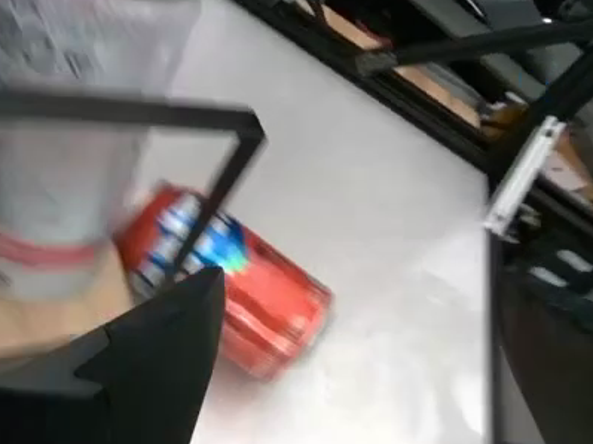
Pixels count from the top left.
forward reach from the jaw tips to the white can @ 78,31 (cm)	3.0
up/down move to align with the white can @ 78,31 (tool frame) (cm)	up: 5.5
the white can @ 78,31 lateral offset from jaws (cm)	left: 6.8
